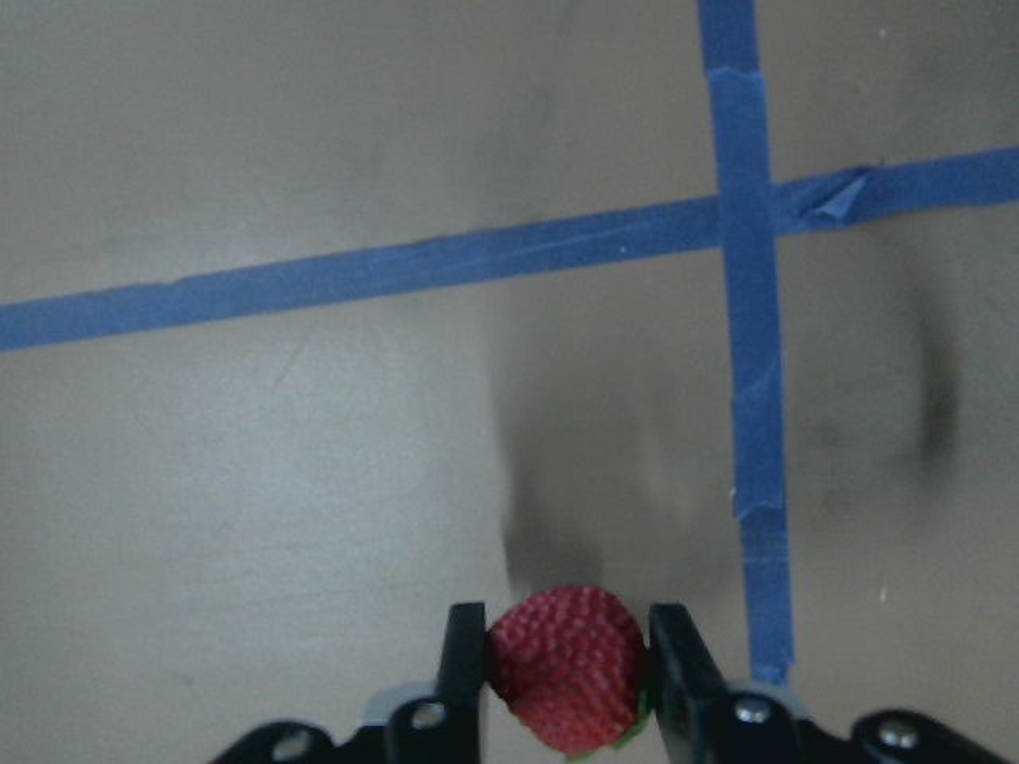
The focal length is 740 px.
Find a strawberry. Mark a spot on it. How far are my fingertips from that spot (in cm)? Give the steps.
Where the fingertips would meet: at (568, 650), depth ~ 16.0 cm
Strawberry: at (564, 653), depth ~ 14.1 cm
Forward = object depth - fingertip depth = 14.1 - 16.0 = -1.9 cm
Right of the fingertips ~ -0.2 cm
Down from the fingertips ~ -0.6 cm
Distance = sqrt(forward**2 + right**2 + down**2) = sqrt((-1.9)**2 + (-0.2)**2 + (-0.6)**2) = 2.0 cm
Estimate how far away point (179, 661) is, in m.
0.18
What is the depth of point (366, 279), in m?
0.15
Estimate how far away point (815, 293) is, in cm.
14.6
